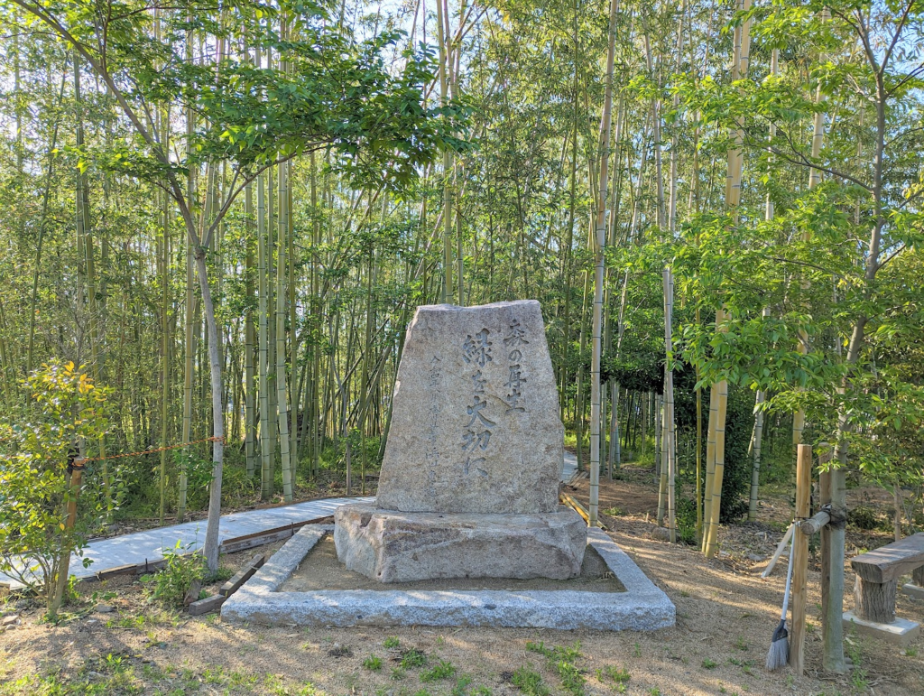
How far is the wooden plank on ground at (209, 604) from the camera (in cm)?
342.8
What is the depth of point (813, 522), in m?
2.784
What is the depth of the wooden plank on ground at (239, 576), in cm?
381.4
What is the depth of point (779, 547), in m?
3.936
